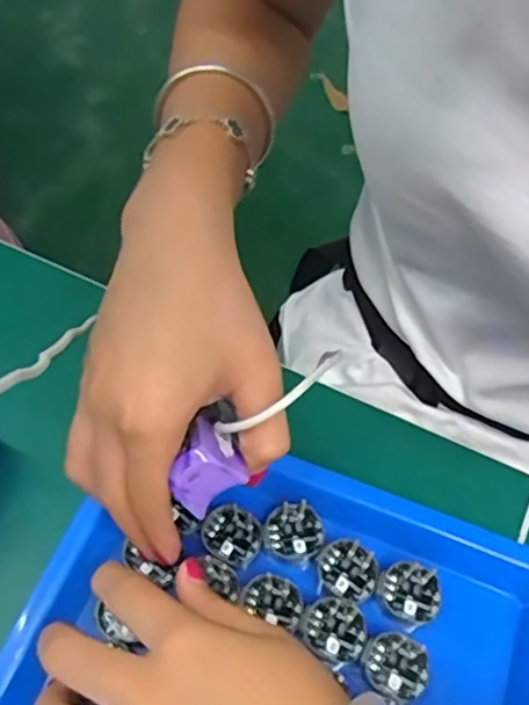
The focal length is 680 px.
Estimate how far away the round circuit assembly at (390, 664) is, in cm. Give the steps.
Endpoints: (395, 631), (396, 704)
Real size ≈ 3.2 cm
Size in the image = √((396 - 395)² + (704 - 631)²) = 73 px
Depth = focal length × real size / size in the image = 680 × 3.2 / 73 = 29.8 cm
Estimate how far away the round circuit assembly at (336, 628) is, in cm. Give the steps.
Endpoints: (334, 596), (334, 668)
Real size ≈ 3.1 cm
Size in the image = 668 - 596 = 72 px
Depth = focal length × real size / size in the image = 680 × 3.1 / 72 = 29.3 cm
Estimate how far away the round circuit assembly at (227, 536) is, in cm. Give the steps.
Endpoints: (205, 517), (258, 553)
Real size ≈ 3.0 cm
Size in the image = √((258 - 205)² + (553 - 517)²) = 64 px
Depth = focal length × real size / size in the image = 680 × 3.0 / 64 = 31.9 cm
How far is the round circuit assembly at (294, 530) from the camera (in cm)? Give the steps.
Endpoints: (301, 499), (301, 562)
Real size ≈ 2.9 cm
Size in the image = 562 - 499 = 63 px
Depth = focal length × real size / size in the image = 680 × 2.9 / 63 = 31.3 cm
